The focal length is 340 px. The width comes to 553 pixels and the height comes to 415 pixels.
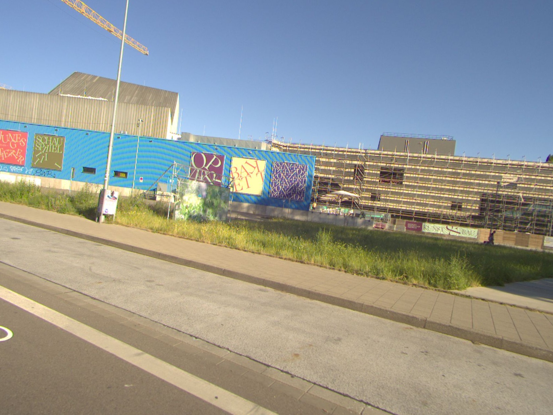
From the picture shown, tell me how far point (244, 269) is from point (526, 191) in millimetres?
92859

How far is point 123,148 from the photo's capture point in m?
44.4

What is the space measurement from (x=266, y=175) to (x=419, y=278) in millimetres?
35725

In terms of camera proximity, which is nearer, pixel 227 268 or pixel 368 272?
pixel 227 268

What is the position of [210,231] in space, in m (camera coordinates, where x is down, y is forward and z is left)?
(0.79, 11.71, 2.28)

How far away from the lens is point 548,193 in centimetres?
7860

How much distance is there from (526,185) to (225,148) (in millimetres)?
73508

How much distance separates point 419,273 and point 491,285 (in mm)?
2452

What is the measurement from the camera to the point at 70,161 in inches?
1769

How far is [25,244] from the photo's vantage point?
8189mm

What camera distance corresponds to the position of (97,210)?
42.9 feet

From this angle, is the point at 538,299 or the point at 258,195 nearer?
the point at 538,299

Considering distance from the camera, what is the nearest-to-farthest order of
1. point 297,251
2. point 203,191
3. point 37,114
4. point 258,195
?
1. point 297,251
2. point 203,191
3. point 258,195
4. point 37,114

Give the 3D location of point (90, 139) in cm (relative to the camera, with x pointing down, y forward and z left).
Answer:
(-864, 4478, 2463)

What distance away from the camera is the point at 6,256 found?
6.82 metres

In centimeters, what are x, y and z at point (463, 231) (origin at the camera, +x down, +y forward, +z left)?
(475, 6976, -3786)

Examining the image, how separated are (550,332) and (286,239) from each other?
23.9ft

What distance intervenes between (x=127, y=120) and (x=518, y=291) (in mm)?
68159

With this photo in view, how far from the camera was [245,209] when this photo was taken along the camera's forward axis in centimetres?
4323

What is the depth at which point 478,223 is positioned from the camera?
80.6 m

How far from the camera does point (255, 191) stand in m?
43.2

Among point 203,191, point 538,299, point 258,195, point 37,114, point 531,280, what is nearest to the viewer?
point 538,299
